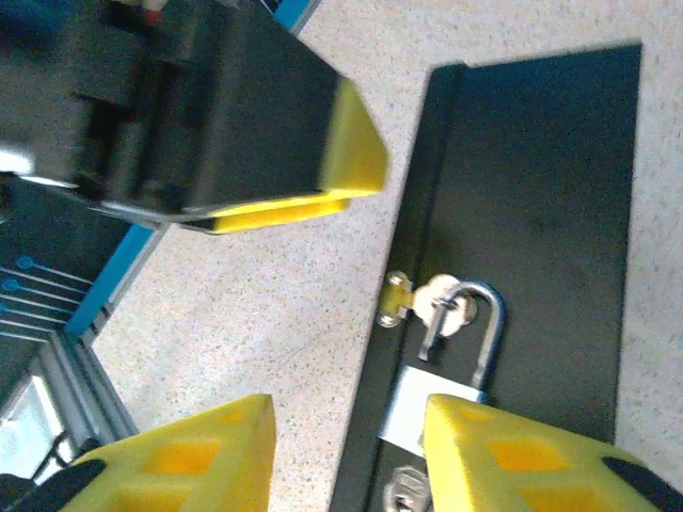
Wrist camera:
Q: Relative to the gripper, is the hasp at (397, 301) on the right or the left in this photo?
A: right
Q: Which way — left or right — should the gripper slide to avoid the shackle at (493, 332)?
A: left
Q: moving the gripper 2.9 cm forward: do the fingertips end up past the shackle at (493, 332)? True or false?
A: false
